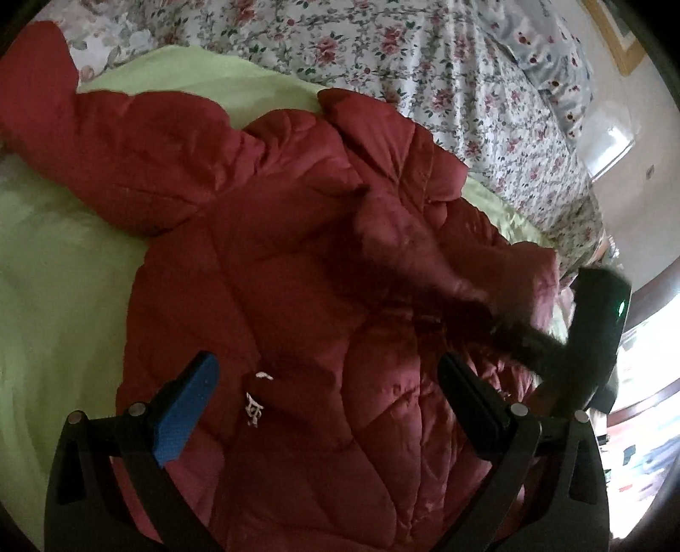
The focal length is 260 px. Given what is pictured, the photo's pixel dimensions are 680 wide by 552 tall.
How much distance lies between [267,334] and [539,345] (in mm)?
193

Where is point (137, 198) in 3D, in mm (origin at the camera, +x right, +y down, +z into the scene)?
(-139, -58, 148)

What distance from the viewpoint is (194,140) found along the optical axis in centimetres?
16.9

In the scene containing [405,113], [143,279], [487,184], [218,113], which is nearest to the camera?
[143,279]

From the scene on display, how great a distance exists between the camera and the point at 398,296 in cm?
23.8

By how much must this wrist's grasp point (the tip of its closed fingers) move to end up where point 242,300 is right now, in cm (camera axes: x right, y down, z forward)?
(-5.8, -2.0, 4.2)

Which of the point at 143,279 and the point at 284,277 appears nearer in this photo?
the point at 143,279

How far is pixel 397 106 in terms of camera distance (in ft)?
1.22

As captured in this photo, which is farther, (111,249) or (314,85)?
(314,85)

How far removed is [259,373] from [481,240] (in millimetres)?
364

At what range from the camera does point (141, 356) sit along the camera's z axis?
0.12 metres

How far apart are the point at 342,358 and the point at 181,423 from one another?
13.6cm

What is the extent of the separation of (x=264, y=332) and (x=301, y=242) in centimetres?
7.7

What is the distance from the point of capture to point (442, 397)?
22.4 centimetres

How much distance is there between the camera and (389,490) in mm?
160

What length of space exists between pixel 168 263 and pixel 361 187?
196 millimetres

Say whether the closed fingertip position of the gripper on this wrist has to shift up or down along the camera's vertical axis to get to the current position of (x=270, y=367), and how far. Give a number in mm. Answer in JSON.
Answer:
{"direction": "down", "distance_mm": 25}

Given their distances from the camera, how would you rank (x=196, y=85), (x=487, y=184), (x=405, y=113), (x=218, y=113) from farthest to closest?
(x=487, y=184) → (x=405, y=113) → (x=196, y=85) → (x=218, y=113)

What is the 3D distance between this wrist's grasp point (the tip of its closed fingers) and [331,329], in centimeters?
6.3

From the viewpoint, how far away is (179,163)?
0.537 feet

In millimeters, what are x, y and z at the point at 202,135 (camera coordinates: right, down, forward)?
(-102, -115, 171)

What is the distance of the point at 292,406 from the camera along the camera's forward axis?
0.504 ft

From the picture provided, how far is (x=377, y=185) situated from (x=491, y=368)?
0.877 ft

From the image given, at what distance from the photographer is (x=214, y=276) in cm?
16.9

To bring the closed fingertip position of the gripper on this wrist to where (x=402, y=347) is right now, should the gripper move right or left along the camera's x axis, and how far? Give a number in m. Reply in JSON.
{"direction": "right", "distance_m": 0.065}

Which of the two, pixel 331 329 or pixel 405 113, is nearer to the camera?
pixel 331 329

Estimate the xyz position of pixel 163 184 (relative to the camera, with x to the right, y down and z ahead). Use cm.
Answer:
(-12.1, -7.0, 15.7)
